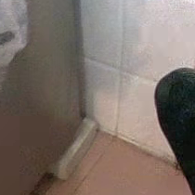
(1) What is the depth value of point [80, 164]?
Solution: 106 centimeters
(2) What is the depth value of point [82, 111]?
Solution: 110 centimeters
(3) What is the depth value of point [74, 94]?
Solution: 95 centimeters
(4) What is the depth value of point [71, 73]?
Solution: 90 centimeters
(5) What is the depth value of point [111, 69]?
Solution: 96 centimeters
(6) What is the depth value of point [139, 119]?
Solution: 102 centimeters
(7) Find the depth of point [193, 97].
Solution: 9 centimeters
